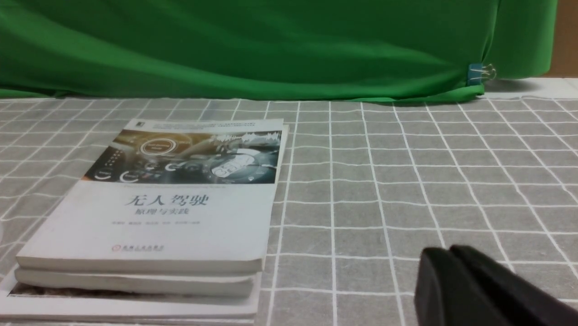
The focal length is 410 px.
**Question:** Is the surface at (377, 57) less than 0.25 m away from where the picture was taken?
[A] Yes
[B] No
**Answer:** [B]

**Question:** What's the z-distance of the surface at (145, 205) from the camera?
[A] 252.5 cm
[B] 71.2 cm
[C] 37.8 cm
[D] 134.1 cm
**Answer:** [C]

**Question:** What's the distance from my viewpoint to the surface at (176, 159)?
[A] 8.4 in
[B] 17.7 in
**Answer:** [B]

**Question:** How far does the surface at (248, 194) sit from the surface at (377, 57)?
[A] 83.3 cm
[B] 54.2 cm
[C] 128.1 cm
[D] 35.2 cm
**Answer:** [D]

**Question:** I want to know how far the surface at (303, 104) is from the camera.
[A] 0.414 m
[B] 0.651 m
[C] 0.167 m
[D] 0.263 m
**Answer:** [B]

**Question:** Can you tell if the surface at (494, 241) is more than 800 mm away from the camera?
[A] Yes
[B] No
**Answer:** [B]

